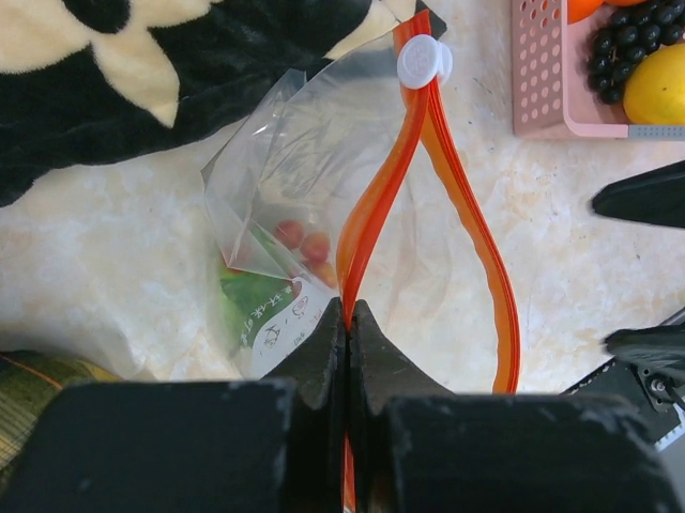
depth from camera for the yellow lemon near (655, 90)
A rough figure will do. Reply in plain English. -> That's 0.39 m.
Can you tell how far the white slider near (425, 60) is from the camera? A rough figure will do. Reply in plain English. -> It's 0.13 m away.
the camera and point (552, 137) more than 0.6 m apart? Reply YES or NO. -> NO
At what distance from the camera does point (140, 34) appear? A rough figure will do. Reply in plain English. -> 0.23 m.
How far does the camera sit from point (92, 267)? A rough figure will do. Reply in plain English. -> Depth: 0.35 m.
